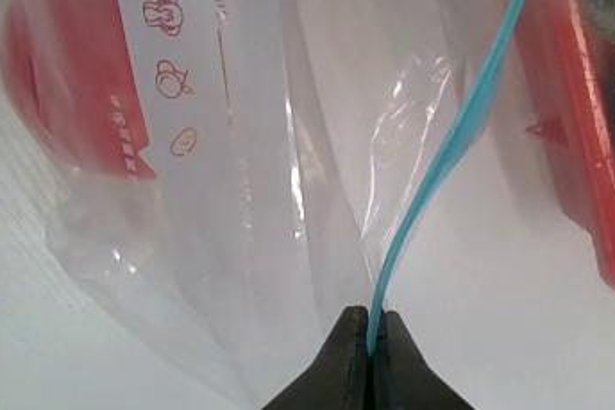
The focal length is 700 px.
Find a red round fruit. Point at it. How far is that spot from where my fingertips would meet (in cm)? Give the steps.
Where the fingertips would meet: pixel (376, 324), depth ≈ 14.9 cm
Red round fruit: pixel (63, 67), depth ≈ 28.2 cm
Forward = object depth - fingertip depth = 28.2 - 14.9 = 13.3 cm
Right of the fingertips ≈ -12.9 cm
Down from the fingertips ≈ -8.7 cm
Distance = sqrt(forward^2 + right^2 + down^2) = sqrt(13.3^2 + (-12.9)^2 + (-8.7)^2) = 20.5 cm
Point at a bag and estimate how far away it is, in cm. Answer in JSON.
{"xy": [260, 67], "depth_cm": 30.5}
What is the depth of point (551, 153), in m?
0.361
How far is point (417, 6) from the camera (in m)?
0.317
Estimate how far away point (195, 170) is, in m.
0.310
